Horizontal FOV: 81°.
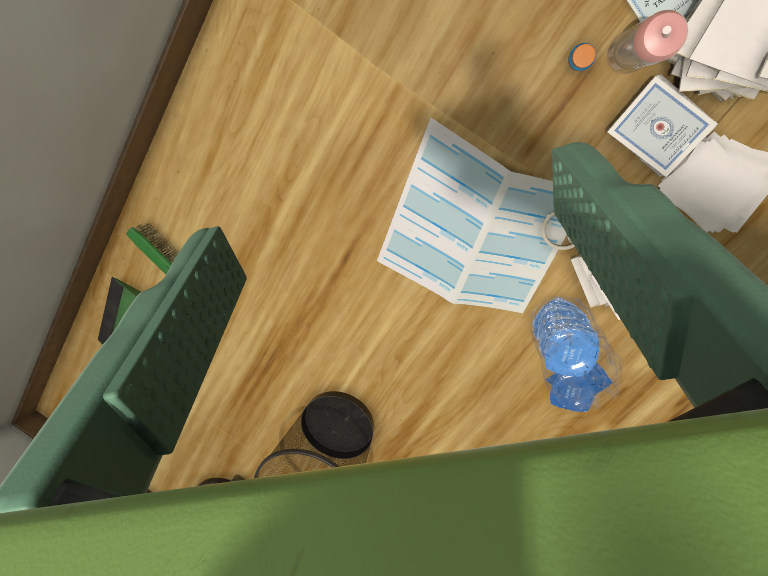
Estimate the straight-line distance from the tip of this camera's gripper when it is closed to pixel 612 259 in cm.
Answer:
7.0

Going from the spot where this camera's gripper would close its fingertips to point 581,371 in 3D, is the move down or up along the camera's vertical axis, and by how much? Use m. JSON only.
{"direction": "down", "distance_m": 0.198}

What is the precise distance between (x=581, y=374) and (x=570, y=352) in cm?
5.6

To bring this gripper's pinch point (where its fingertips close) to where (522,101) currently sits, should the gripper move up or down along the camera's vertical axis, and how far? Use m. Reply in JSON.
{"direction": "up", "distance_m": 0.372}

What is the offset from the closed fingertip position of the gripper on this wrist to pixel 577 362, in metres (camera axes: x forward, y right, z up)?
(0.806, 0.408, -0.179)

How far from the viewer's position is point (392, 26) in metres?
0.951

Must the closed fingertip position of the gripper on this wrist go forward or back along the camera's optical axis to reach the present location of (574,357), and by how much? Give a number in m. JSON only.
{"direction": "forward", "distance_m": 0.803}

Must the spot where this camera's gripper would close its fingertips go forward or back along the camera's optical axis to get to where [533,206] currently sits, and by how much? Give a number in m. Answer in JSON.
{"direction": "forward", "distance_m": 0.872}

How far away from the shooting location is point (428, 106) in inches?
39.00

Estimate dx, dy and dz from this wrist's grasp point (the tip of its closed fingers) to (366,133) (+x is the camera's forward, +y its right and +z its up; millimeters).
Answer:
(892, -41, 334)

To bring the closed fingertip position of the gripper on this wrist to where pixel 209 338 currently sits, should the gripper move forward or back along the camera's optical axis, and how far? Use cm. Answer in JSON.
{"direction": "back", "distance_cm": 1.8}

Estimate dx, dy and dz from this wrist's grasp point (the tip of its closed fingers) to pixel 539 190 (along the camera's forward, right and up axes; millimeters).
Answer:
(857, 345, 195)

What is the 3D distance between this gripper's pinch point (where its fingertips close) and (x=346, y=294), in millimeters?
1048

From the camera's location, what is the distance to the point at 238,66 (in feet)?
3.421

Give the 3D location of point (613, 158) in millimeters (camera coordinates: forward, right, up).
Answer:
(953, 486, 274)

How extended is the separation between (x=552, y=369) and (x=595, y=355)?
91 millimetres

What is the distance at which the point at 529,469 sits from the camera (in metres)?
0.044

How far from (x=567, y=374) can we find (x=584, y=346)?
7.3 centimetres

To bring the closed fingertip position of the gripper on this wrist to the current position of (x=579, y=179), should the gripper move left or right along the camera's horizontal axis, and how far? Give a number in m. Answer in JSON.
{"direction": "right", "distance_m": 0.049}

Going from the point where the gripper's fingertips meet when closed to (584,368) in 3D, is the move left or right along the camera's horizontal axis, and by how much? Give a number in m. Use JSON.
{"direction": "right", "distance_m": 0.421}
